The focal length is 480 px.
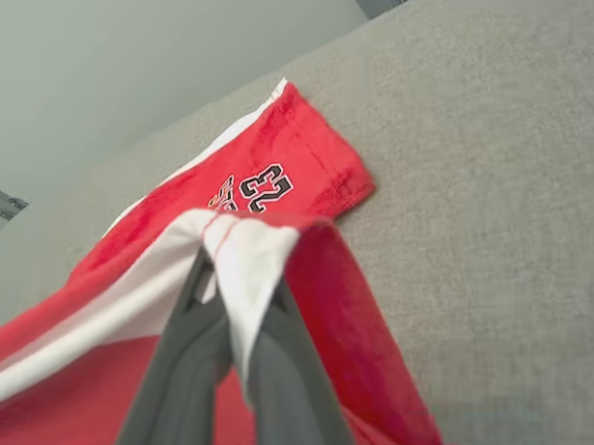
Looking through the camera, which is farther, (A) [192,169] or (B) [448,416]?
(A) [192,169]

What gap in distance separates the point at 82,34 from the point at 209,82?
0.678 ft

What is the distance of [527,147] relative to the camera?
0.736ft

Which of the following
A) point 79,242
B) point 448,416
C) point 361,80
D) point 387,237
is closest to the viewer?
point 448,416

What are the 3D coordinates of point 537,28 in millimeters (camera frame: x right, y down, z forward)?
(121, -98, 256)

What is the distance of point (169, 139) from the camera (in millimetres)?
441

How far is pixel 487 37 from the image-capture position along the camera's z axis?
0.27 metres

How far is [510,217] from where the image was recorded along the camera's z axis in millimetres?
213

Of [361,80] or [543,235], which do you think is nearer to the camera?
[543,235]

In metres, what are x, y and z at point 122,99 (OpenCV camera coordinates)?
(-0.298, -0.210, 0.773)

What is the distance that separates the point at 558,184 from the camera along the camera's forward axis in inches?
8.25

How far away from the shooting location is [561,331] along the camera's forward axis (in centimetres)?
18.4

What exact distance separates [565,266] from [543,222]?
21 mm

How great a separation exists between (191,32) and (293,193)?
478mm

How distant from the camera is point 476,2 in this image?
0.955ft

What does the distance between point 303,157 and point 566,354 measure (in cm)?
17.1

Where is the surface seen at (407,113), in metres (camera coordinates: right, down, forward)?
(0.060, -0.060, 0.273)

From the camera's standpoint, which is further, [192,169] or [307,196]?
[192,169]

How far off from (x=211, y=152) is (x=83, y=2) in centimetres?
42.4

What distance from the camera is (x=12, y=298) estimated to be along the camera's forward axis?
18.66 inches

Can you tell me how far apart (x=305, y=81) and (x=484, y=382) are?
0.24 metres

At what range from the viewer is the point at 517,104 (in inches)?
9.39

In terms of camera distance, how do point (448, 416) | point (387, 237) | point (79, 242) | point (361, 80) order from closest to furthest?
point (448, 416) < point (387, 237) < point (361, 80) < point (79, 242)
